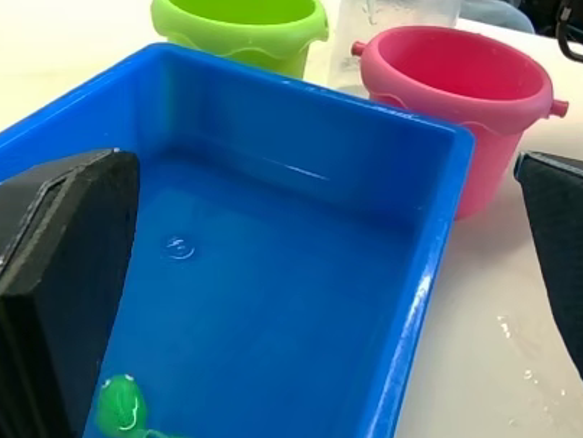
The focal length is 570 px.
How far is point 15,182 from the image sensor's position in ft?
0.24

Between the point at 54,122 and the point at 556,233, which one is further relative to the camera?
the point at 54,122

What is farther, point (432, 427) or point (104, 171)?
point (432, 427)

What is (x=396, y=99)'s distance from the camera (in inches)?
12.36

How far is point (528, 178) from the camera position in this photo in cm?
9.4

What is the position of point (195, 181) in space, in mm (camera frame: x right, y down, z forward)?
(-59, -23, 348)

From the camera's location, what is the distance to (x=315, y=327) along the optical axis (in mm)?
270

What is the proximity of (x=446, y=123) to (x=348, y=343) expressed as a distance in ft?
0.41

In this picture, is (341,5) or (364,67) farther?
(341,5)

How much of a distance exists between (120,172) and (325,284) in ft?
0.70

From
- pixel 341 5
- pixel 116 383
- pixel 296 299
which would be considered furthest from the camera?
pixel 341 5

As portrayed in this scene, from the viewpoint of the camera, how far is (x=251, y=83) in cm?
31.7

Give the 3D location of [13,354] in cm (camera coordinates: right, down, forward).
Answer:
(-3.0, 1.4, 6.1)

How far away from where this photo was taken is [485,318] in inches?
11.82

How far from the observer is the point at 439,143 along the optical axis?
299 millimetres

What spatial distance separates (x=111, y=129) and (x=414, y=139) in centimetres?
16.6

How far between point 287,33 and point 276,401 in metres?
0.21

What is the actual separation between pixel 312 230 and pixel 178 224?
7.6cm

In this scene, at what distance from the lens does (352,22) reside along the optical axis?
424 millimetres

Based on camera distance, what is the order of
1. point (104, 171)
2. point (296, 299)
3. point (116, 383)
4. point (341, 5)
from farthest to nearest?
point (341, 5) > point (296, 299) > point (116, 383) > point (104, 171)

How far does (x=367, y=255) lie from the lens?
315mm

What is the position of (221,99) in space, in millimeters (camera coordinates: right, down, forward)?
(-41, -70, 329)

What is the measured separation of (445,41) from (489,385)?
0.22m
